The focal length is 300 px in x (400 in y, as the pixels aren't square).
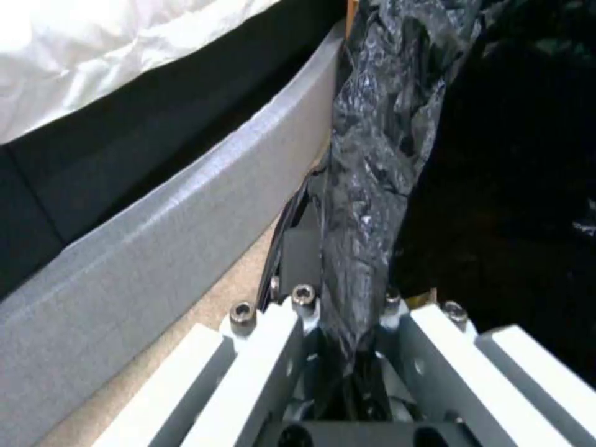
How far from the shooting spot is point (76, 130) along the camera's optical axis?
1.186ft

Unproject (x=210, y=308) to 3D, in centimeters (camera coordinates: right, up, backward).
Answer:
(-16.2, -12.1, -56.4)

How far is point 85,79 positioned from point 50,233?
0.524ft

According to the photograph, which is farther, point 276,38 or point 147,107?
point 276,38

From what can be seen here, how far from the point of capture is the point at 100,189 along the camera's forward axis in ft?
1.348

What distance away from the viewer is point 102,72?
13.41 inches

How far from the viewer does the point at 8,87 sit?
268 millimetres

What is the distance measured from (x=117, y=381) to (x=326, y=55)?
27.70 inches

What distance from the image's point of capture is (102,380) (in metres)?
0.468

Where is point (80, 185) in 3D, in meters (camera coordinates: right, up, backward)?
(-0.282, 0.036, -0.388)

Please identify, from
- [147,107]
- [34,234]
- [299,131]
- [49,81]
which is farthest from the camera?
[299,131]

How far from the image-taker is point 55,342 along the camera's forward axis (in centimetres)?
39.5

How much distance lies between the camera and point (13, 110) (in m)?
0.280

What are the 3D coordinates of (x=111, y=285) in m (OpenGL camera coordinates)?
(-0.266, -0.068, -0.427)

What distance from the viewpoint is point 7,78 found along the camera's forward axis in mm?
265

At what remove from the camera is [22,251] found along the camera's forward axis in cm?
35.4

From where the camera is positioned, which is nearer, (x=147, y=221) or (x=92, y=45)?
(x=92, y=45)

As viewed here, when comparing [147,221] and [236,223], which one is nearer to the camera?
[147,221]

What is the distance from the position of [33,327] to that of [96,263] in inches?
3.40

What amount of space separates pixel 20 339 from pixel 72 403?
0.127 m

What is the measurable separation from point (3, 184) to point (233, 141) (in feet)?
1.031

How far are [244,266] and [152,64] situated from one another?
1.076ft

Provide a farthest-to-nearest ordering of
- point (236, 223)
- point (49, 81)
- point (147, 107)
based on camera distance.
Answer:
point (236, 223)
point (147, 107)
point (49, 81)
